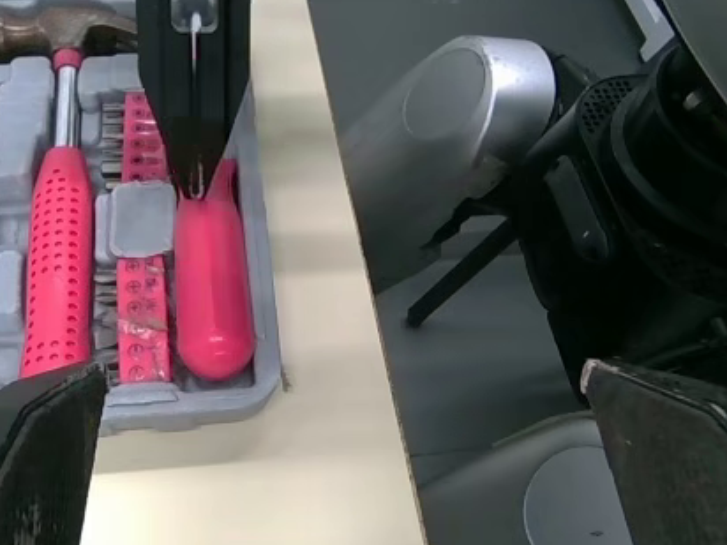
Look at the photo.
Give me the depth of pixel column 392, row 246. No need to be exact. around 45 cm
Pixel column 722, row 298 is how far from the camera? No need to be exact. around 28 cm
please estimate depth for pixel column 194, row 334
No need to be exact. around 20 cm
